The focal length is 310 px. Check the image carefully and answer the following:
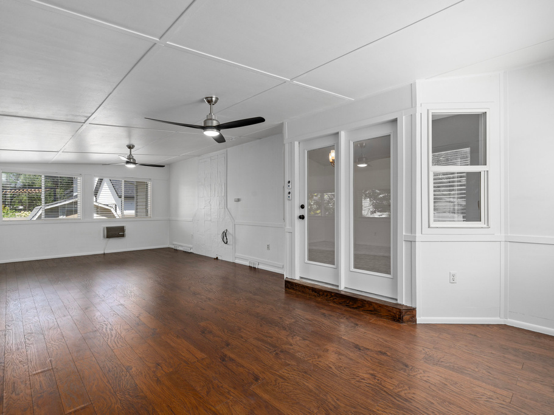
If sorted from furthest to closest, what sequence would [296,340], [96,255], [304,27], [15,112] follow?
[96,255]
[15,112]
[296,340]
[304,27]

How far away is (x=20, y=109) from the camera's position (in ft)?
12.3

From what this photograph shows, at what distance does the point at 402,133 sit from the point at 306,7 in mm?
1960

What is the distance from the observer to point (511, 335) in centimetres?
304

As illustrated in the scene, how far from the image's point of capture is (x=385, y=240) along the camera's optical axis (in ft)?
12.6

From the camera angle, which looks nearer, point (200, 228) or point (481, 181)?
point (481, 181)

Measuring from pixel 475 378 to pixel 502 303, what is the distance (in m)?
1.40

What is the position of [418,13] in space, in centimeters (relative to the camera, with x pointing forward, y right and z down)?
(220, 98, -135)

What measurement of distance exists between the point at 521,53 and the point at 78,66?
156 inches

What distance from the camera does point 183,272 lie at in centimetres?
609

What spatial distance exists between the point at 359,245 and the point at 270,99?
7.11ft

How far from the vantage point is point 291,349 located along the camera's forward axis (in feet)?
9.07

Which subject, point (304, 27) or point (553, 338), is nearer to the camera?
point (304, 27)

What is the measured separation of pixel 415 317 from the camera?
344 cm

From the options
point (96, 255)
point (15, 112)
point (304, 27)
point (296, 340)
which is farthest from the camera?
point (96, 255)

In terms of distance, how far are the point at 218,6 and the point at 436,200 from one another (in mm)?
2845

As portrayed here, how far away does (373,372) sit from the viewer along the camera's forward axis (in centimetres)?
237

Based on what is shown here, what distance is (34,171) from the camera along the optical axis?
25.5 ft

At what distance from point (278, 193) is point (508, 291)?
3814 millimetres

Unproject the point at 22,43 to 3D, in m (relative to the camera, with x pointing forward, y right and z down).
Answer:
(2.34, -1.91, -1.24)

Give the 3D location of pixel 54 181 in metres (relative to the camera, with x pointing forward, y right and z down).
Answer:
(8.10, -5.79, -0.68)

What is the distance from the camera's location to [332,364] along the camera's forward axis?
251 cm
